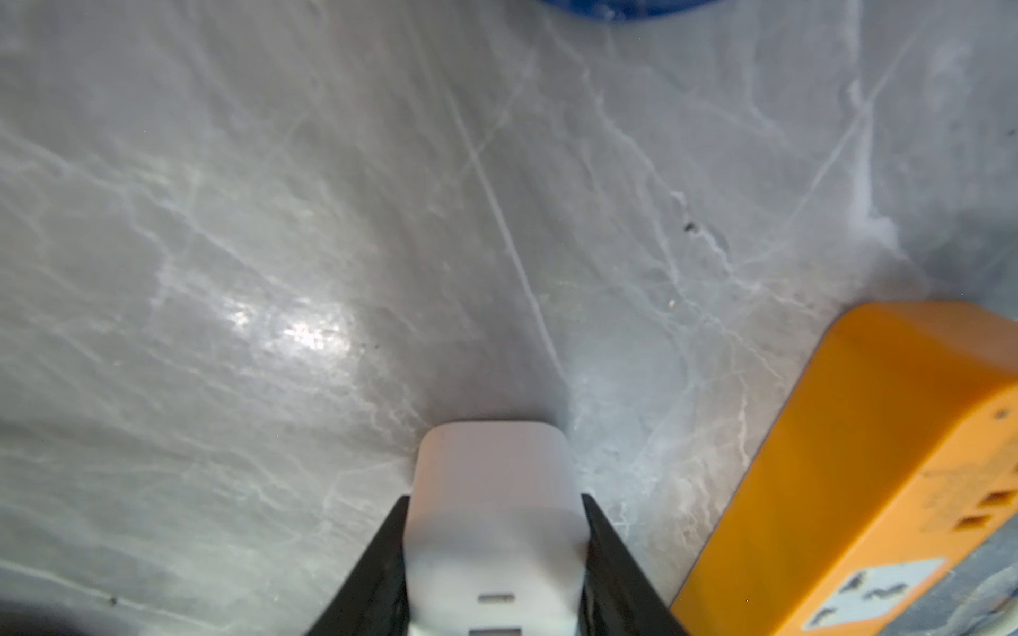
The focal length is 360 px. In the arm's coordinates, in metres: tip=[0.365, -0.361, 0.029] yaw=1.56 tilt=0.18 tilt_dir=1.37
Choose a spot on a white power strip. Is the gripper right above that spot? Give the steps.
White power strip: at (491, 462)
Where the gripper would land: (498, 514)
Error right in the image ≈ -0.002 m
Error up in the image ≈ 0.022 m
Image right, in the arm's axes = (cos(yaw), sin(yaw)) = (cos(1.56), sin(1.56)) = (0.011, 1.000)
Image up, in the arm's axes = (-sin(yaw), cos(yaw)) = (-1.000, 0.011)
Move = error right · image right + error up · image up = -0.002 · (0.011, 1.000) + 0.022 · (-1.000, 0.011) = (-0.022, -0.002) m
New position = tip + move = (0.365, -0.361) + (-0.022, -0.002) = (0.343, -0.363) m
Distance to move = √((-0.022)² + (-0.002)²) = 0.022 m
Lined up (within 0.02 m)? 0.022 ≥ 0.02, so no
